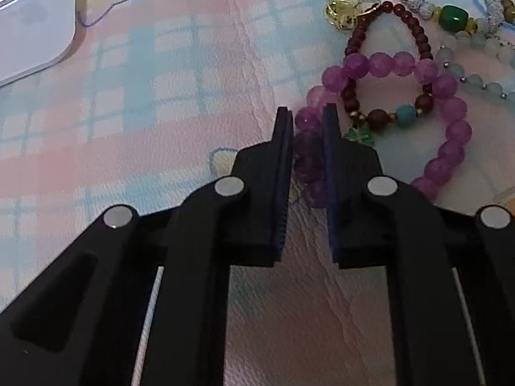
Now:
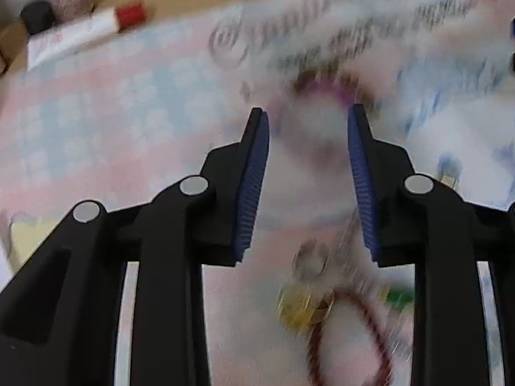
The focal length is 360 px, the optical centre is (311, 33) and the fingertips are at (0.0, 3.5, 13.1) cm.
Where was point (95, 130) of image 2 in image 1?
out of view
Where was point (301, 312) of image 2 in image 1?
[347, 13]
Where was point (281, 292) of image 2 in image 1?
out of view
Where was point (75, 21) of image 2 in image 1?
out of view
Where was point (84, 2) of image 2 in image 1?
out of view
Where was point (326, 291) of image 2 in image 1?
[375, 3]
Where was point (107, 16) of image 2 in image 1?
out of view
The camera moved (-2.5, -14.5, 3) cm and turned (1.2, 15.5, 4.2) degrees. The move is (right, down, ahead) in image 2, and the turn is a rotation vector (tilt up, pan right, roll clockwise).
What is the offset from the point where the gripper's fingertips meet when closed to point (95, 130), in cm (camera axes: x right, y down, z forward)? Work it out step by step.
In image 1: out of view, so can't triangulate
Estimated depth: about 19.9 cm
Right of the camera: about -14.2 cm
Down from the camera: about 6.4 cm
Offset = (right, down, depth) - fingertips = (-14.2, 6.4, 19.9) - (0.0, 3.5, 13.1) = (-14.2, 2.9, 6.8) cm
Would the fingertips close on that exact spot? no
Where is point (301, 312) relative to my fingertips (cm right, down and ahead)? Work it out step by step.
In image 1: (347, 13)
Lens distortion: too large to triangulate
Estimated depth: about 14.0 cm
Right of the camera: about -0.5 cm
Down from the camera: about 14.0 cm
Offset = (right, down, depth) - fingertips = (-0.5, 14.0, 14.0) - (0.0, 3.5, 13.1) = (-0.5, 10.5, 0.9) cm
Would the fingertips close on that exact spot? no
